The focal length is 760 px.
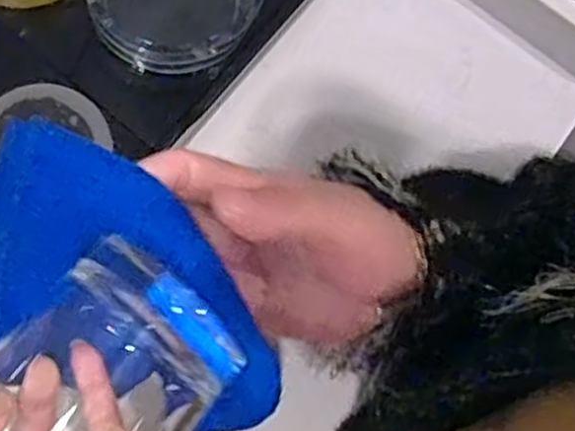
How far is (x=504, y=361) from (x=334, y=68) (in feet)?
0.805

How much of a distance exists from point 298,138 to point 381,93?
64 mm

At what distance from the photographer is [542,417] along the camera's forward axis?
26.6 centimetres

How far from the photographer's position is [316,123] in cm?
47.1

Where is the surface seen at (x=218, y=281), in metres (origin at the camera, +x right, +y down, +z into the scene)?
(-0.027, 0.024, 0.293)

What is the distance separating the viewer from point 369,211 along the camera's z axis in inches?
11.66

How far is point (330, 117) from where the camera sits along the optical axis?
1.560ft

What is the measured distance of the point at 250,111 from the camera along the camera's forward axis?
1.508 feet

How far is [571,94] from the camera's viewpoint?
0.523m

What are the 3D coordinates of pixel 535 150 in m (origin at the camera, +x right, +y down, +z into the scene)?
(0.149, -0.043, 0.509)

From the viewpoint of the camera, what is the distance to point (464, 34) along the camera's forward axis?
0.511 meters

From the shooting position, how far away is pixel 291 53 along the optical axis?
47.3 centimetres

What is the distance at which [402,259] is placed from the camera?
29.1 centimetres

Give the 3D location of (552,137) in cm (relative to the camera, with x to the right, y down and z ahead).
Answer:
(15.9, -5.1, 50.8)

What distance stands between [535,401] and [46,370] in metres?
0.168

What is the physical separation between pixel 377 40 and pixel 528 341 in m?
0.263

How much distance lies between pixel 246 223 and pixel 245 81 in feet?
0.698
